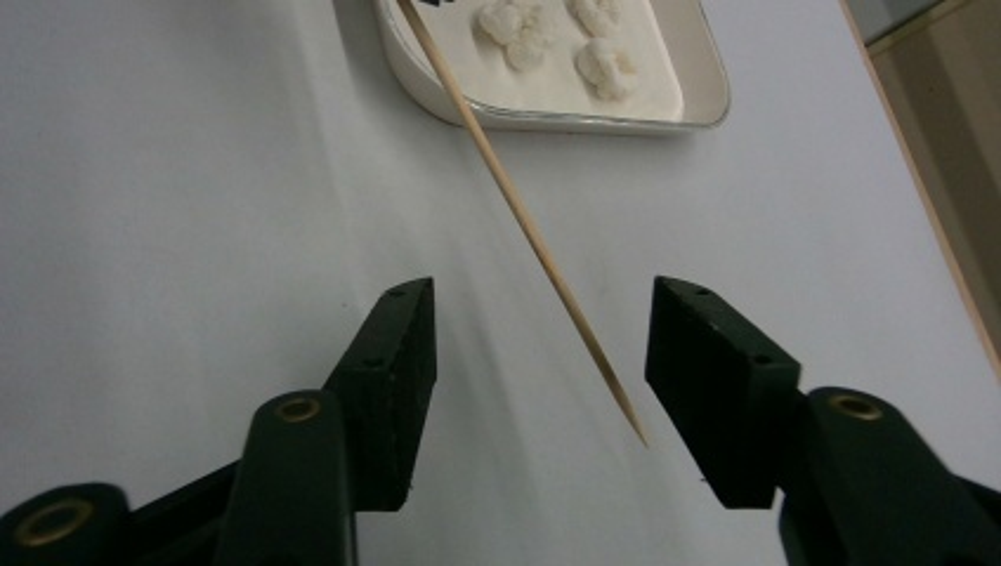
Question: Tell me how wide the white puff near (605,67) is. I need it in mm. Answer in JSON.
Answer: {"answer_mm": 22}

Question: How far back from the lens is the white puff near (605,67), in mm? Answer in JSON.
Answer: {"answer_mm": 180}

